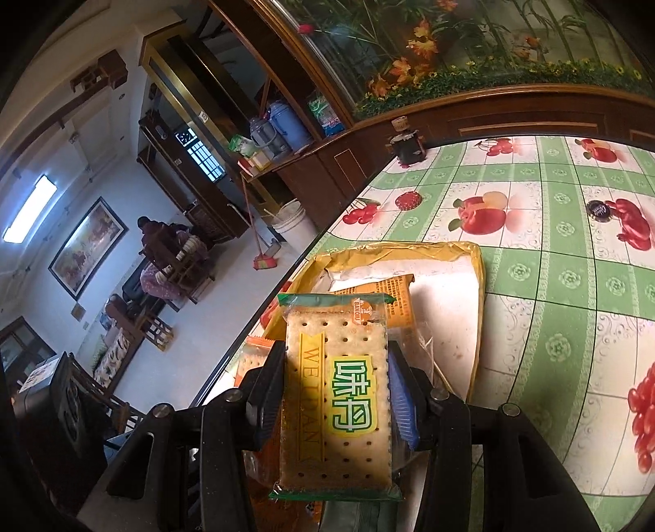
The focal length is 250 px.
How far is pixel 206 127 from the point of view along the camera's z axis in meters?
1.594

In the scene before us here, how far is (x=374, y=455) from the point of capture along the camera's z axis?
8.3 cm

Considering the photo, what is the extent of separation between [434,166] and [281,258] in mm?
1968

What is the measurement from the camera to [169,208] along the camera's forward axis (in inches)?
153.67

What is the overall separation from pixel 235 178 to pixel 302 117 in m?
1.062

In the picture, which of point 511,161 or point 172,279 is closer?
point 511,161

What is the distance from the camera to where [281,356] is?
0.104 meters

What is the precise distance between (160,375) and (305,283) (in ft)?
9.225

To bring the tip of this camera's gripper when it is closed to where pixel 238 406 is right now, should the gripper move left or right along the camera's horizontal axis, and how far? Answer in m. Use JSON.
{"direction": "left", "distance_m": 0.033}

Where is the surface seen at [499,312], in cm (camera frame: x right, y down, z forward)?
(13.5, 2.4, 17.3)

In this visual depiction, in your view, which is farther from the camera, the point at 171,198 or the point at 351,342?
the point at 171,198

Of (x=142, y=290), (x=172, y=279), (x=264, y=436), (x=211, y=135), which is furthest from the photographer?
(x=142, y=290)

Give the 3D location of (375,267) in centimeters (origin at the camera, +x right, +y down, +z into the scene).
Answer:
(4.3, -1.6, 26.1)

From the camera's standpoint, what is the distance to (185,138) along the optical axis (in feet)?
11.863

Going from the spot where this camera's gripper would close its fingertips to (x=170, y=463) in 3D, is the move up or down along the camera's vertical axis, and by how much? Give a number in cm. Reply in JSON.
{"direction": "down", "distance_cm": 1.6}

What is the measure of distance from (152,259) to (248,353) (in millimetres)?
3047

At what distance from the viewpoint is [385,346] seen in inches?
4.28

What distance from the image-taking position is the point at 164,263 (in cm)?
251.1

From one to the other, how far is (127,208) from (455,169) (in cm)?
506.2

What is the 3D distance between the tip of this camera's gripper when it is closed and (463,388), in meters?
0.100

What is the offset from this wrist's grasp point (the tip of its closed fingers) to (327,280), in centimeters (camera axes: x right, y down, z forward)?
(-0.9, -3.9, 16.8)

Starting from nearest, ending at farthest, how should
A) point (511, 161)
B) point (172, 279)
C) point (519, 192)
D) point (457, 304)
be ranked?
point (457, 304) < point (519, 192) < point (511, 161) < point (172, 279)

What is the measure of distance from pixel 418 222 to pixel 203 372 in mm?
2006

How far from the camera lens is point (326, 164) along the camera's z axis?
4.274 feet

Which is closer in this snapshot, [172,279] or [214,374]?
[214,374]

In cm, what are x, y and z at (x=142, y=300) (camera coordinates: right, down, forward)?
(-301.5, 29.7, 311.2)

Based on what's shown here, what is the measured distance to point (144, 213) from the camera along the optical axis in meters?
3.538
